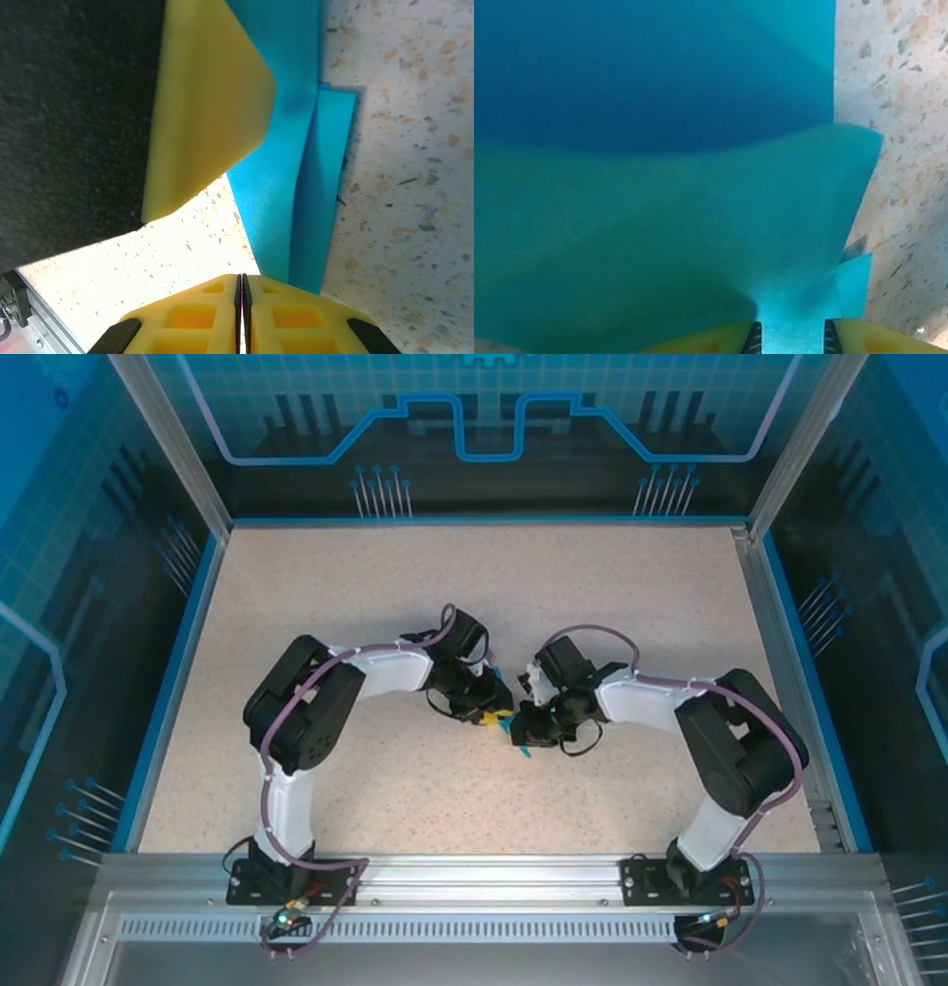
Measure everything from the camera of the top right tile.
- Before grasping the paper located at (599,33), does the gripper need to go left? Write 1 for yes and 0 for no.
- 1
